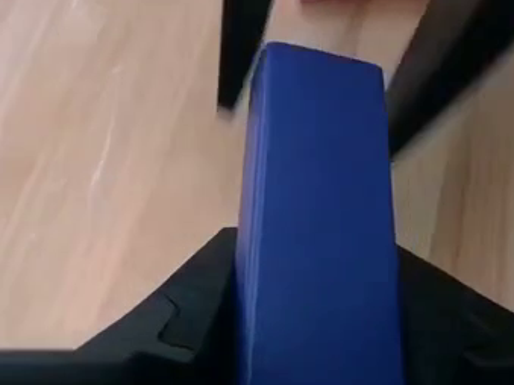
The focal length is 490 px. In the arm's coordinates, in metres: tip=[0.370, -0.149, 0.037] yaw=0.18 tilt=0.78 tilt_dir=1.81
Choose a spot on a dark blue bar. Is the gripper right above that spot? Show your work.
Dark blue bar: at (322, 376)
Spot straight below the gripper: (292, 257)
Gap right in the image: about 0.002 m
Gap up in the image: about -0.026 m
Image right, in the arm's axes = (cos(yaw), sin(yaw)) = (cos(0.18), sin(0.18)) = (0.984, 0.179)
Image up, in the arm's axes = (-sin(yaw), cos(yaw)) = (-0.179, 0.984)
Move = gap right * image right + gap up * image up = 0.002 * (0.984, 0.179) + (-0.026) * (-0.179, 0.984) = (0.007, -0.025) m
Target = tip + move = (0.370, -0.149) + (0.007, -0.025) = (0.377, -0.174) m
Distance to move = sqrt(0.007^2 + (-0.025)^2) = 0.026 m
Lined up (within 0.02 m)? 0.026 >= 0.02, so no
